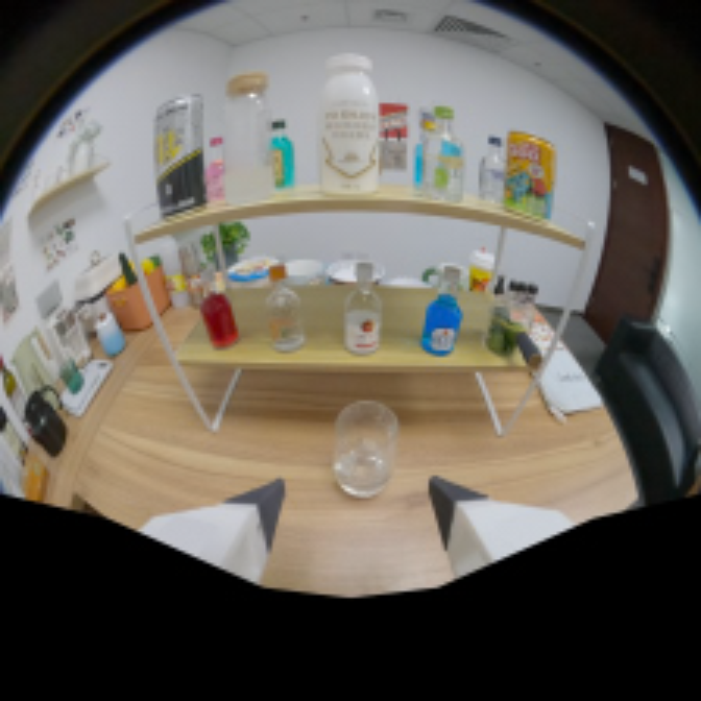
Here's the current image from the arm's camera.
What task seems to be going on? The gripper seems to be getting ready to mix or pour a drink.
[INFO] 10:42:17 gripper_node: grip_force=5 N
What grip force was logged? The logged grip force was 5 N.
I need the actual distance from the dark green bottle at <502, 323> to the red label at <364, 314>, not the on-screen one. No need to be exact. 160 mm.
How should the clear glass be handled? Grip it gently around its sides and keep it upright so it doesn't break or tip.
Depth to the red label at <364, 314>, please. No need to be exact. 271 mm.
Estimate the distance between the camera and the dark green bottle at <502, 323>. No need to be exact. 278 mm.
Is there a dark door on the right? Yes, there is.
